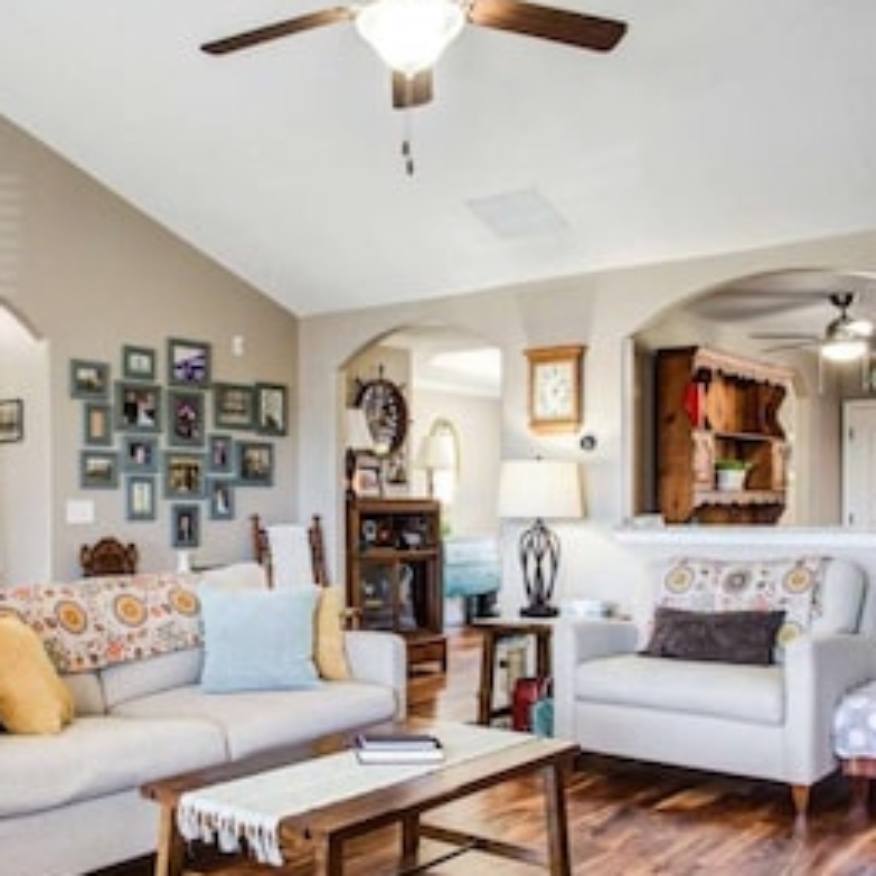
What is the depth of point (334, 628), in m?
4.215
